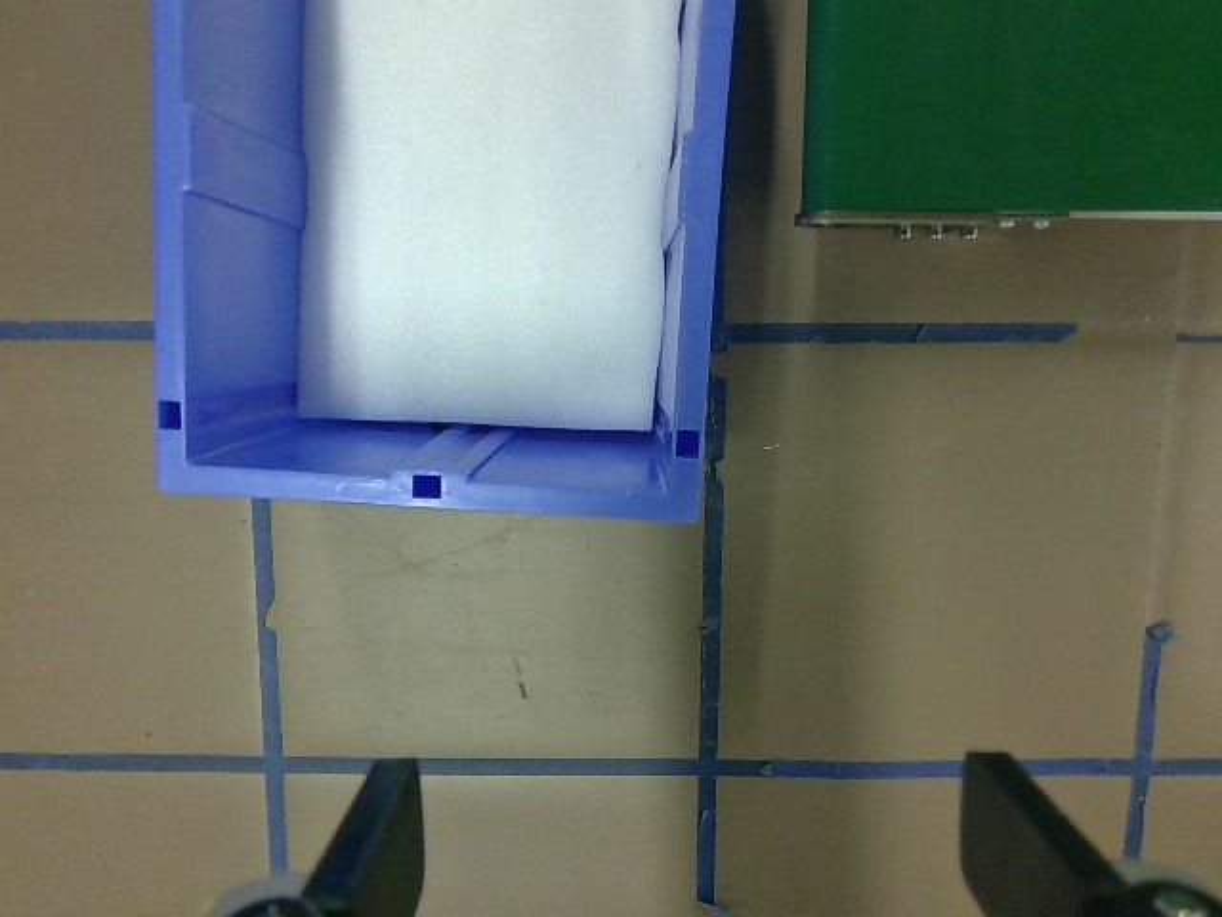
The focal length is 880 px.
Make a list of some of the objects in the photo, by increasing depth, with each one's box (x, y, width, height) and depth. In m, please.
blue plastic bin: [153, 0, 582, 522]; 0.347 m
white foam sheet: [298, 0, 382, 430]; 0.416 m

